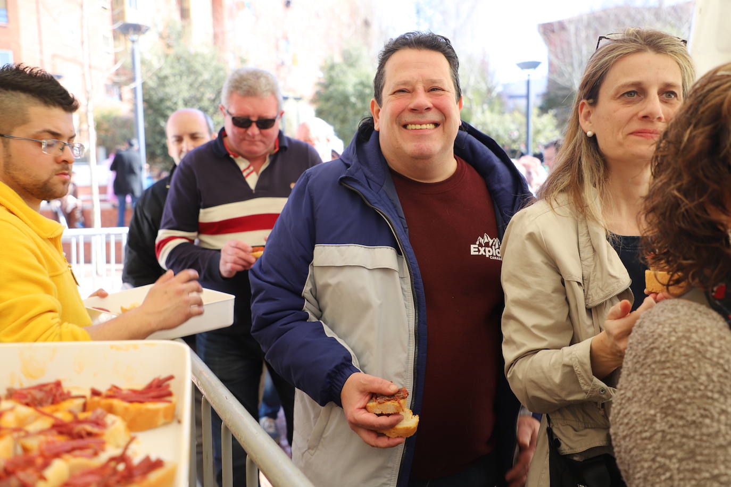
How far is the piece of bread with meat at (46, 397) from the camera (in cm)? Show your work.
Edge pixels: (6, 398), (86, 395)
Actual size ~ 15.4 cm
Apparent size = sqrt((86 - 6)**2 + (398 - 395)**2) = 80 px
Focal length ~ 610 px
Depth = focal length * actual size / apparent size = 610 * 15.4 / 80 = 117.4 cm
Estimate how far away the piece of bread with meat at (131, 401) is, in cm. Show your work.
Edge pixels: (86, 409), (173, 393)
Actual size ~ 16.9 cm
Apparent size = sqrt((173 - 86)**2 + (409 - 393)**2) = 88 px
Depth = focal length * actual size / apparent size = 610 * 16.9 / 88 = 117.1 cm
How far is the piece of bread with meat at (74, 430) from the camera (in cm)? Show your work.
Edge pixels: (20, 440), (131, 436)
Actual size ~ 19.6 cm
Apparent size = sqrt((131 - 20)**2 + (440 - 436)**2) = 111 px
Depth = focal length * actual size / apparent size = 610 * 19.6 / 111 = 107.7 cm
